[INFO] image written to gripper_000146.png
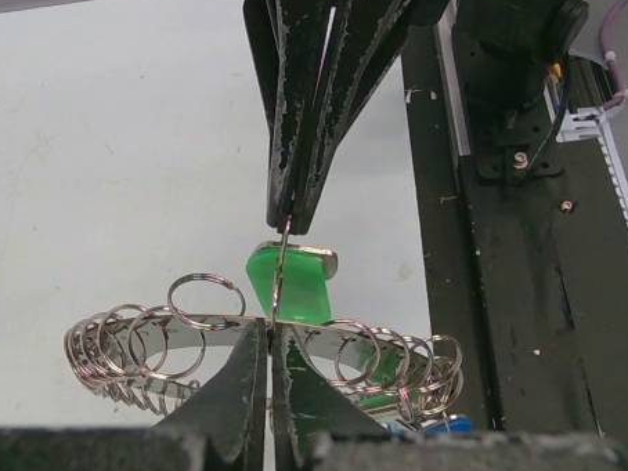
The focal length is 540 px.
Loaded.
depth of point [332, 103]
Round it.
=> Around 5 inches.
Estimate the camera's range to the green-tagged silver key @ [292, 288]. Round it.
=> 7 inches from the camera.
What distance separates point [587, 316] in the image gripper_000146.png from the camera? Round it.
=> It's about 16 inches away.
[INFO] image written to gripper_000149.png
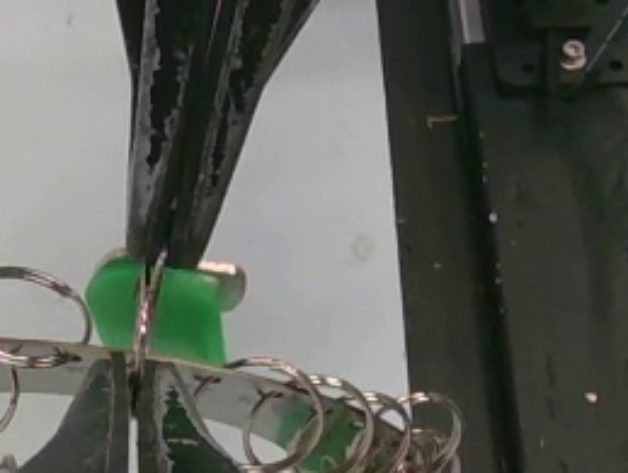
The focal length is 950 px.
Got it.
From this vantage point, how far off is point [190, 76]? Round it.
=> Approximately 5 inches.
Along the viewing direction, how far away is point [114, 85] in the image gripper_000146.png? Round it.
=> Around 24 inches.
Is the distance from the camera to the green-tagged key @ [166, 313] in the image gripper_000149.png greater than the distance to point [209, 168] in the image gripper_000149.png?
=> yes
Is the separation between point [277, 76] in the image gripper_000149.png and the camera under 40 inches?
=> yes
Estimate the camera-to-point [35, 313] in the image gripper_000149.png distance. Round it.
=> 17 inches.
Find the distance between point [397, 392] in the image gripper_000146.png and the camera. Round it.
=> Depth: 8 inches.
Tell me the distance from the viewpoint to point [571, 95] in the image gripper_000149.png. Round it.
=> About 19 inches from the camera.
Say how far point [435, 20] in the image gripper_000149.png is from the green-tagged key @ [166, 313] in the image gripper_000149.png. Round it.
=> 15 inches or so.
